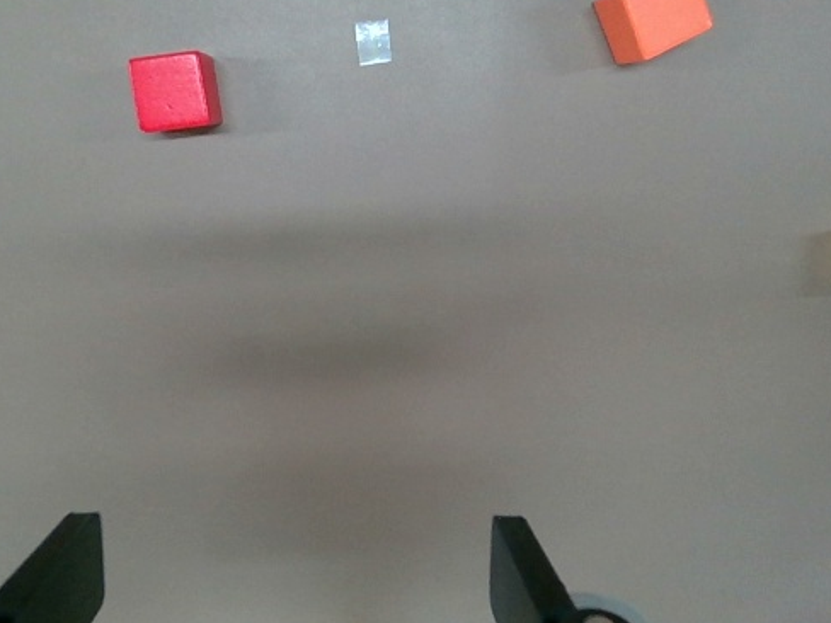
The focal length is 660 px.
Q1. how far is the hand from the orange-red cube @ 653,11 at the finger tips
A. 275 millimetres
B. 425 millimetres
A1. B.

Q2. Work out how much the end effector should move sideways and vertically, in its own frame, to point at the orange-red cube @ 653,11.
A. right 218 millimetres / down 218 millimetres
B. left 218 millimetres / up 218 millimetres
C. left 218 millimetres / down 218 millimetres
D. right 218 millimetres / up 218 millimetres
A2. D.

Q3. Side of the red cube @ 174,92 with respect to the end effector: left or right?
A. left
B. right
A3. A.

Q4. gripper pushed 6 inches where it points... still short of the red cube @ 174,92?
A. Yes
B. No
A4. A.

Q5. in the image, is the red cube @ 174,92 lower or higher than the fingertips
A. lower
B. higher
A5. B.

